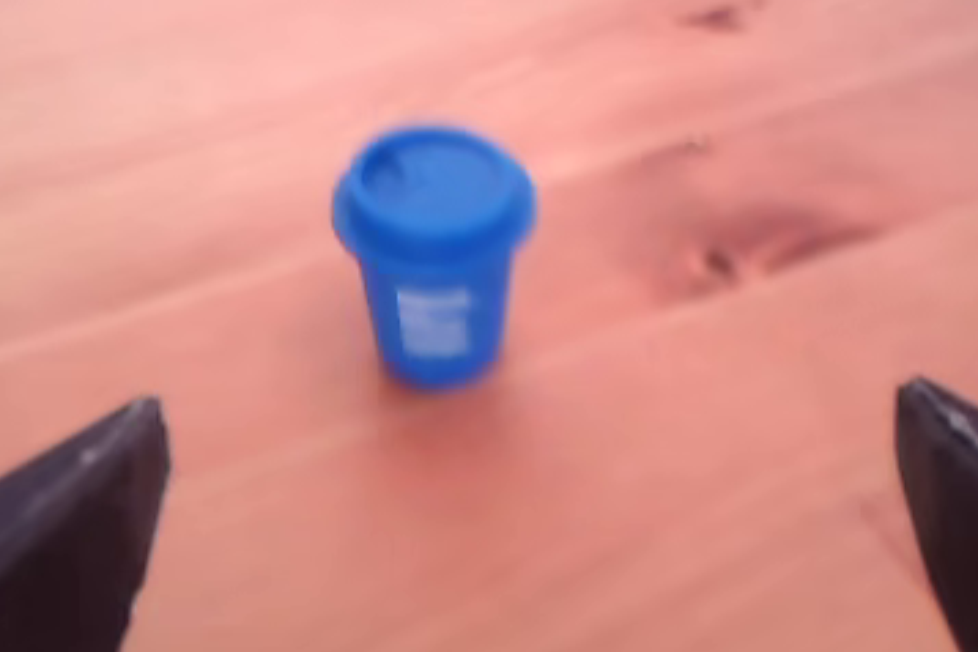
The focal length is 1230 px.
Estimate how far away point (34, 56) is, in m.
0.322
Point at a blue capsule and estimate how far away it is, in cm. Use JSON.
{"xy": [428, 253], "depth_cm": 20.7}
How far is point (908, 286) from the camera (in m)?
0.255
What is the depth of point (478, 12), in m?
0.338
